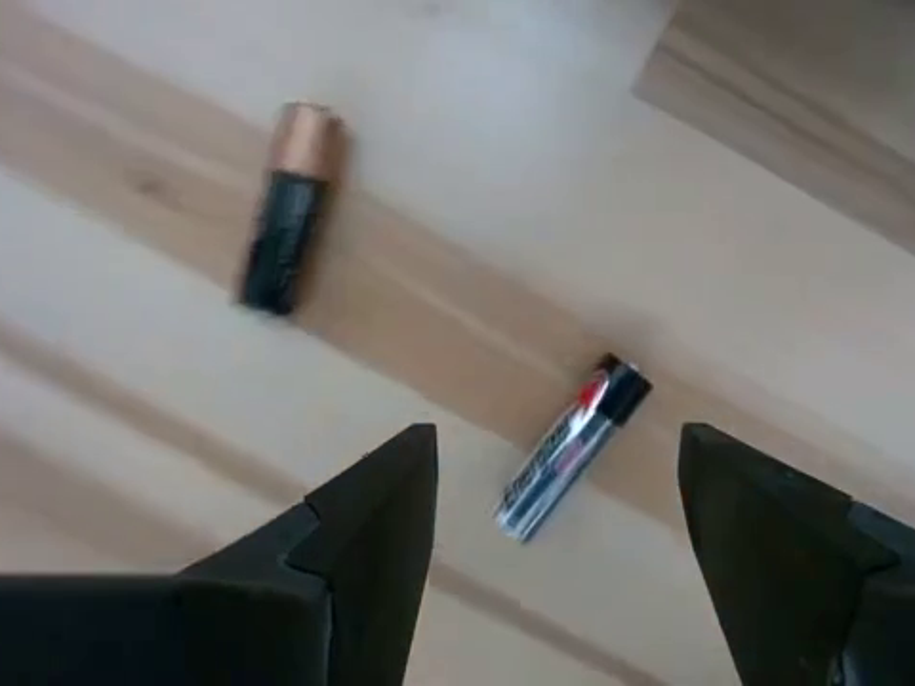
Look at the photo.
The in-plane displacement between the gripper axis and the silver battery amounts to 0.6 centimetres right and 1.7 centimetres down.
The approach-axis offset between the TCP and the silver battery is 2.9 centimetres.
